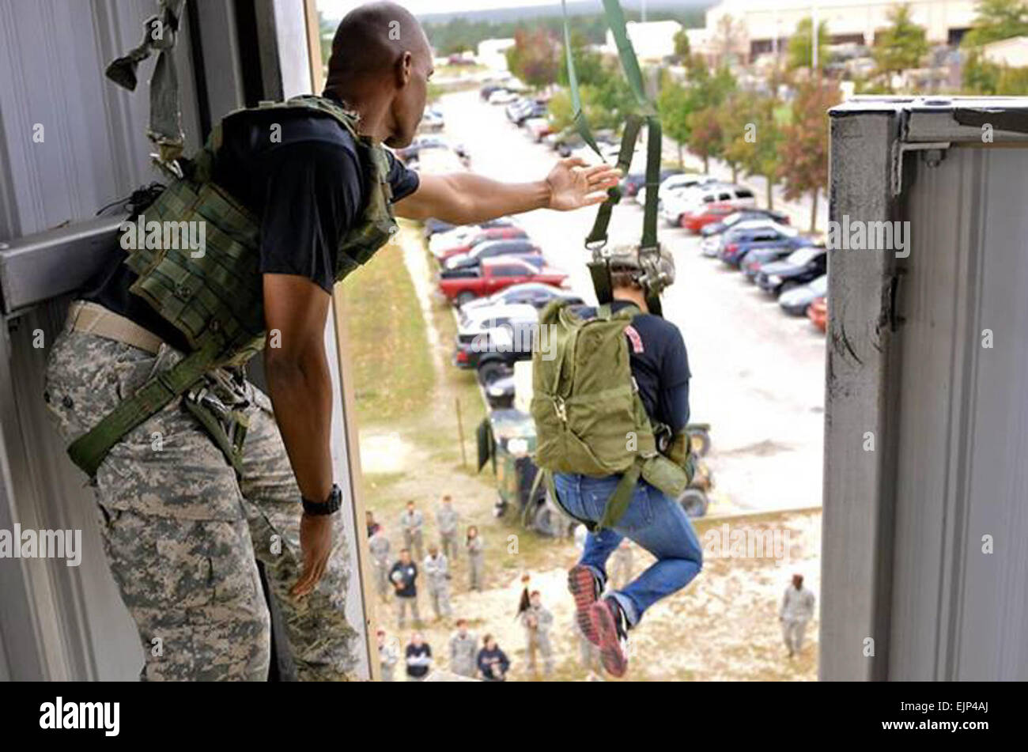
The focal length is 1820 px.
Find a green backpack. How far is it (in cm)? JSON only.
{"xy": [596, 409], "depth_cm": 396.7}
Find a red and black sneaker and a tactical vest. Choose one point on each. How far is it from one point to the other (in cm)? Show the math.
Red and black sneaker: at (610, 635), depth ≈ 434.5 cm
Tactical vest: at (225, 273), depth ≈ 312.5 cm
Gap in the image plane ≈ 108.0 cm
Depth gap = 434.5 - 312.5 = 122.0 cm
Distance = sqrt(gap in the image plane^2 + depth gap^2) = sqrt(108.0^2 + 122.0^2) = 162.9 cm
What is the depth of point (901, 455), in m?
2.998
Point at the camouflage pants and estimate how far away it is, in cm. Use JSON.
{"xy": [198, 528], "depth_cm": 316.5}
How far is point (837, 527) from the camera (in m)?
3.013
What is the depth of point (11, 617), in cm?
315.4
